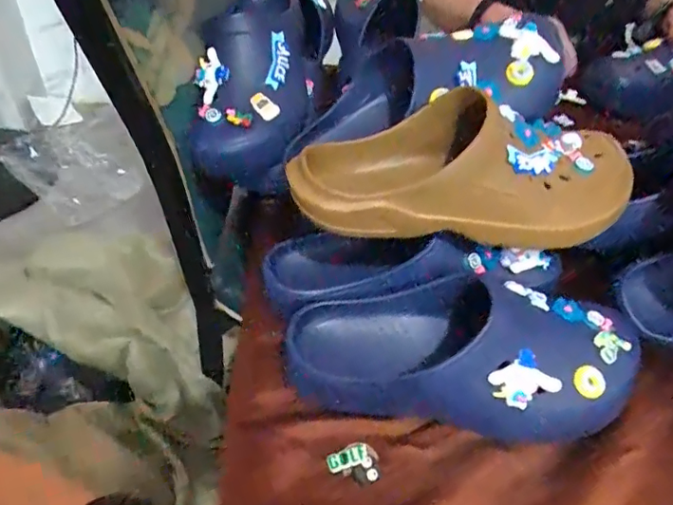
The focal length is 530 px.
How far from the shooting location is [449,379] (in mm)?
444

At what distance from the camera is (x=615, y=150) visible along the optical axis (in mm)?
462

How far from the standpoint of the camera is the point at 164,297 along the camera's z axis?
1.084m

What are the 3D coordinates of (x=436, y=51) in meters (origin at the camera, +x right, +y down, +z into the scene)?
(0.099, -0.200, 0.527)

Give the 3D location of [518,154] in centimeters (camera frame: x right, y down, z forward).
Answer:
(14.2, -7.7, 41.3)

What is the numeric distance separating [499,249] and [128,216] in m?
1.330

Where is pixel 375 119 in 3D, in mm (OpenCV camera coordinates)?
(41, -142, 563)

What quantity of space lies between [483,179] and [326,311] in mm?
176

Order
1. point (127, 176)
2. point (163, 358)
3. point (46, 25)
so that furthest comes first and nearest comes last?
point (46, 25) → point (127, 176) → point (163, 358)

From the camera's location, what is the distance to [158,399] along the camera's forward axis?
2.772ft

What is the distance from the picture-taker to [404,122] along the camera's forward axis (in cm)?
45.7

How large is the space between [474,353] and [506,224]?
0.111 metres

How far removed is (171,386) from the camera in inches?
33.83

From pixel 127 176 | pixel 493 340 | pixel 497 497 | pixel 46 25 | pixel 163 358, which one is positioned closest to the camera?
pixel 497 497

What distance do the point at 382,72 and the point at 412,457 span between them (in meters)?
0.358

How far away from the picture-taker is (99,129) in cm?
161.8

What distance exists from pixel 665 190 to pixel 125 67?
0.524 m

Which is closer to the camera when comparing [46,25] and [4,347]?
[4,347]

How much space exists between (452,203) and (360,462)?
21.0cm

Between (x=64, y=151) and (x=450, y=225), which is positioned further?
(x=64, y=151)

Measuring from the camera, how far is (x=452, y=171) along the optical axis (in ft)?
1.306

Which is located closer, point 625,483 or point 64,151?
point 625,483

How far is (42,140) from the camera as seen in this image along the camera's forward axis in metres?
1.513
